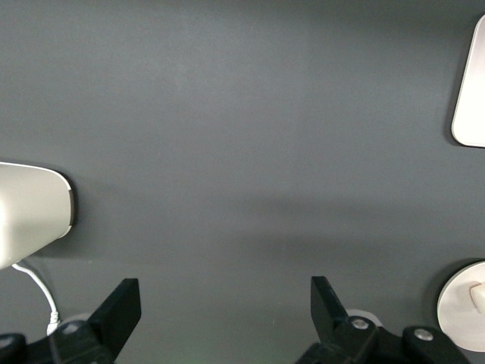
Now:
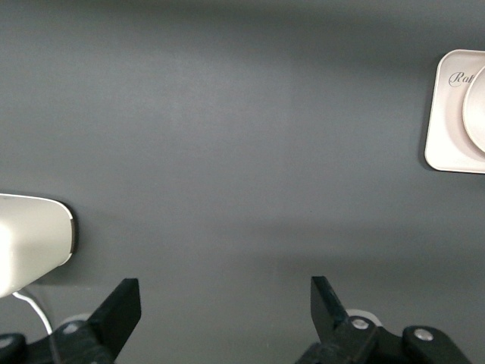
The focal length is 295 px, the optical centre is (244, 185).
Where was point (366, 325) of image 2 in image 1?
on the gripper
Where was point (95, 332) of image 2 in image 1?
on the gripper
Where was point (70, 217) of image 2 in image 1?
[69, 188]
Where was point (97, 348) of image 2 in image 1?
on the gripper
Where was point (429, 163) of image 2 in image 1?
[455, 137]
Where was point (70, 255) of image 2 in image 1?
[70, 227]
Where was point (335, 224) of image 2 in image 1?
[349, 201]
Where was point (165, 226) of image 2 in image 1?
[169, 199]
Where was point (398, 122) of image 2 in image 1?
[425, 91]
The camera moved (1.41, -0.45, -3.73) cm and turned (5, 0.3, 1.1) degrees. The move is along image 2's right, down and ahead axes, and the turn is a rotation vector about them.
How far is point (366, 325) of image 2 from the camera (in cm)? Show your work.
Match in image 1: it moves with the camera, so can't triangulate
Estimated depth: about 10.3 cm
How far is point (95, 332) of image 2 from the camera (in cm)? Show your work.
Match in image 1: it moves with the camera, so can't triangulate
Estimated depth: about 11.2 cm
